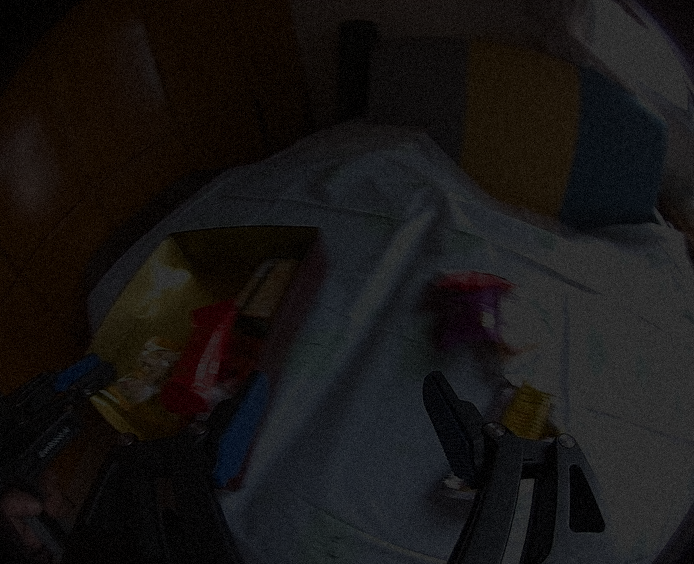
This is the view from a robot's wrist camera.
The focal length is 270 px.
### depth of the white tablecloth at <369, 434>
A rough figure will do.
~190 mm.

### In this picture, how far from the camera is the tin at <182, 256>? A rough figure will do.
~378 mm.

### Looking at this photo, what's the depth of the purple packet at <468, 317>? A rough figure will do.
~206 mm.

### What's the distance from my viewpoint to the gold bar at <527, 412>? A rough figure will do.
~154 mm.

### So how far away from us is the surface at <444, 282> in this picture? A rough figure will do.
~241 mm.

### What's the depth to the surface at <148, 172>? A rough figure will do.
~656 mm.

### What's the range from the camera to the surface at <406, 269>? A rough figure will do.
~293 mm.

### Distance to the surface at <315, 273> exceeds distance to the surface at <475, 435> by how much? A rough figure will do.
~201 mm.

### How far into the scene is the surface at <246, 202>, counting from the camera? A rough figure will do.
~459 mm.

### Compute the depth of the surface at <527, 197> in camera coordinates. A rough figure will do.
~666 mm.

